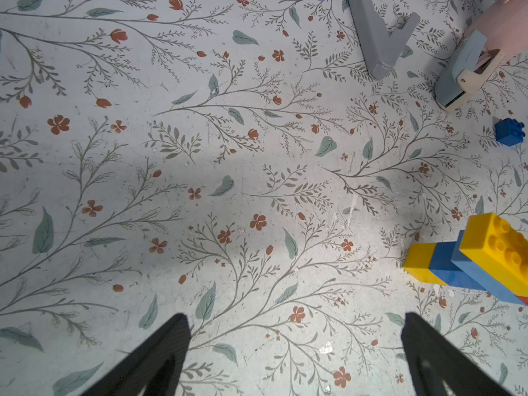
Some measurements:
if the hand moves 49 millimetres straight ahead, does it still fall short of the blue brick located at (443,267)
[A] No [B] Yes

B

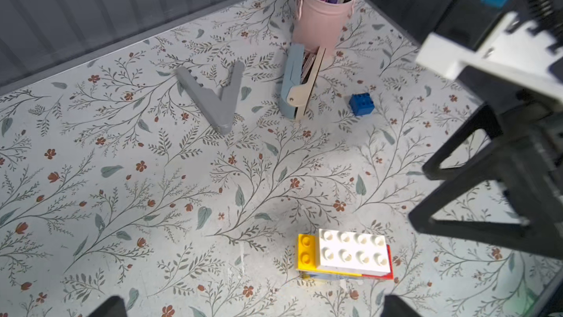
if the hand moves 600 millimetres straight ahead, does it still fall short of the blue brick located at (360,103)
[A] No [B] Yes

A

